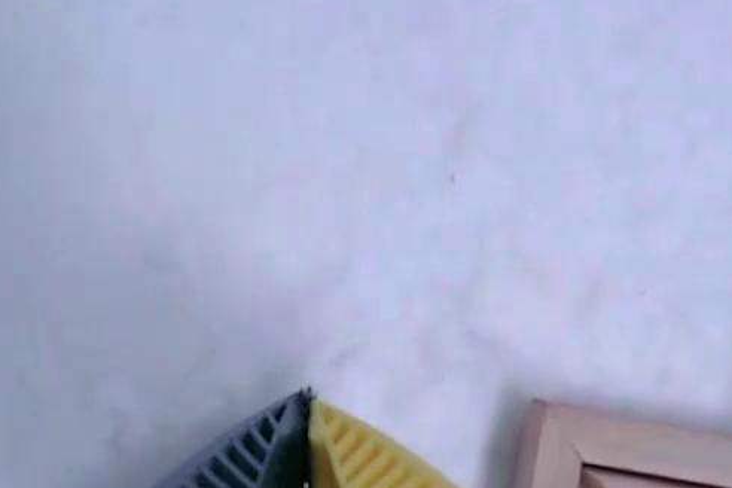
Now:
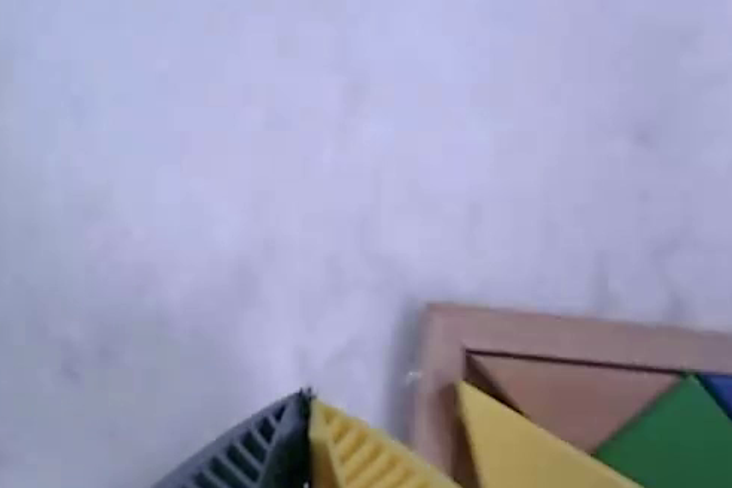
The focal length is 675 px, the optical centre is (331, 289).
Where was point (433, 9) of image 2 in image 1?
[576, 40]
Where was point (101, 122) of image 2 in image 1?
[165, 148]
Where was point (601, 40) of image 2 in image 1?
out of view
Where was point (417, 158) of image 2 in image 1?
[537, 220]
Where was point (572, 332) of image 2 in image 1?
[706, 451]
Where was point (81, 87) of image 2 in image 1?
[143, 102]
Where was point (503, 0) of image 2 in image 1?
[661, 36]
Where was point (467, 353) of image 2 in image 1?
[583, 467]
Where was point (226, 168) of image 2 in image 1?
[310, 215]
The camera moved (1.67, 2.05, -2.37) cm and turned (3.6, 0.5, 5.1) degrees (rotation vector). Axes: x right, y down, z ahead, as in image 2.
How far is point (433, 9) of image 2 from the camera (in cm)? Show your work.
Match in image 1: (576, 40)
Lens distortion: small
Corrected for the turn = (576, 40) rotated by (-3.6, -0.5, -5.1) degrees = (543, 68)
Parallax in x = 543 - 433 = 110 px
Pixels from centre = 543 - 331 = 212 px
Depth = (focal length * move right - pixels from centre * move ahead) / parallax = (675 * 1.67 - 212 * (-2.37)) / 110 = (1127.25 - (-502.44)) / 110 = 1629.69 / 110 = 14.8 cm
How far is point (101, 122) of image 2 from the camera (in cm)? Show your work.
Match in image 1: (165, 148)
Lens distortion: small
Corrected for the turn = (165, 148) rotated by (-3.6, -0.5, -5.1) degrees = (151, 207)
Parallax in y = 207 - 122 = 85 px
Pixels from centre = 207 - 289 = -82 px
Depth = (focal length * move down - pixels from centre * move ahead) / parallax = (675 * 2.05 - (-82) * (-2.37)) / 85 = (1383.75 - 194.34) / 85 = 1189.41 / 85 = 14.0 cm
